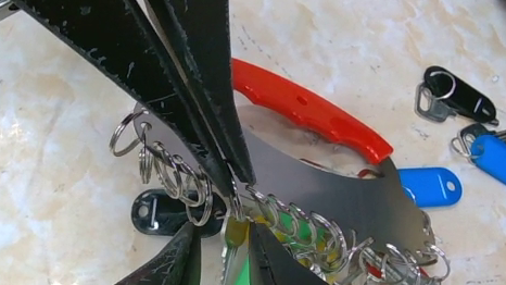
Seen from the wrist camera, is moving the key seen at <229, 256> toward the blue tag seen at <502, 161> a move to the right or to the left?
right
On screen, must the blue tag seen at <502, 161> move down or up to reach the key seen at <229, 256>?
down
